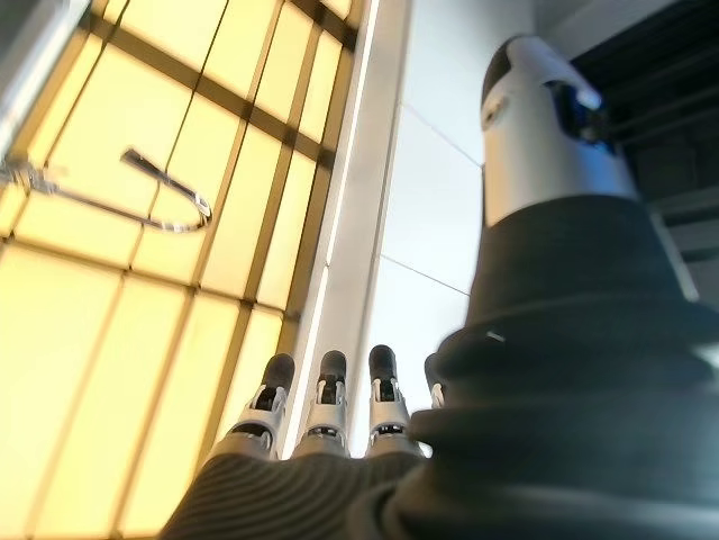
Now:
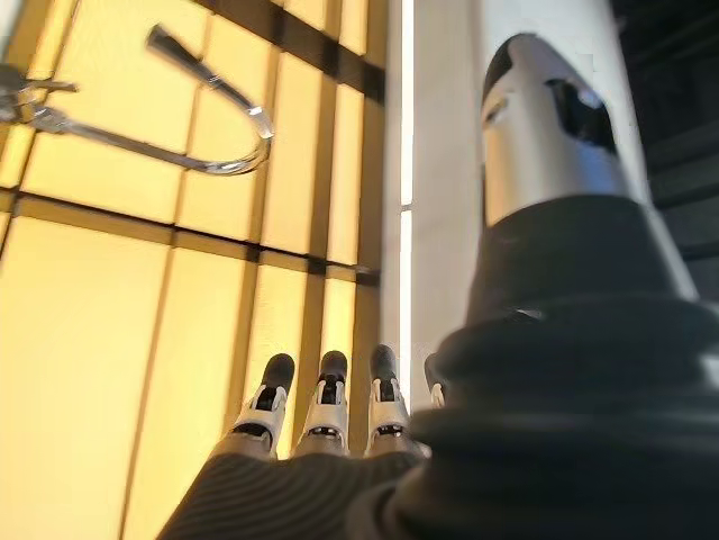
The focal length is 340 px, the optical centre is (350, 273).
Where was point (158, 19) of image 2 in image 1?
[140, 105]
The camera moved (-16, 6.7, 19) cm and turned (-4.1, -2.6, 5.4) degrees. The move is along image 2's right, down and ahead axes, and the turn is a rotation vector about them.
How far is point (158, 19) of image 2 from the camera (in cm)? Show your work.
Match in image 1: (140, 105)
Lens distortion: small
With the camera's turn undone = (140, 105) rotated by (4.1, 2.6, -5.4) degrees = (138, 99)
Shift in y = 99 - 19 = 80 px
Pixels from centre = 99 - 273 = -174 px
Depth = (focal length × move down - pixels from centre × move ahead) / shift = (340 × 6.7 - (-174) × 19) / 80 = (2278 - (-3306)) / 80 = 5584 / 80 = 69.8 cm
